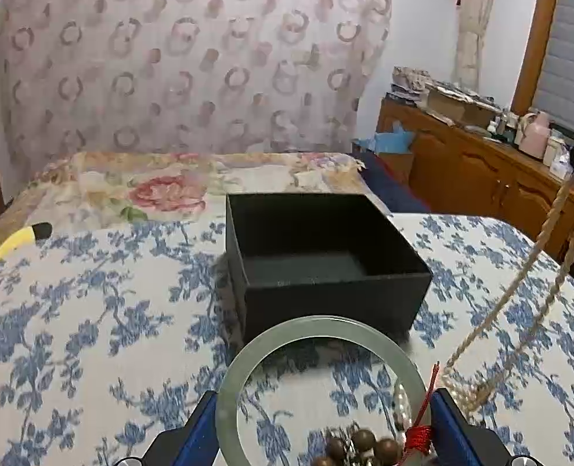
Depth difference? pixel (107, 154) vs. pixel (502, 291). 957 mm.
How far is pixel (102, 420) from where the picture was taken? 169 mm.
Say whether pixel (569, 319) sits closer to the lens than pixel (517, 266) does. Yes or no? Yes.
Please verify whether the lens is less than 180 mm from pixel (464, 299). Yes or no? No.
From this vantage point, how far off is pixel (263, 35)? 1862 mm.
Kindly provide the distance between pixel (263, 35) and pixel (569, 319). 2062 mm.
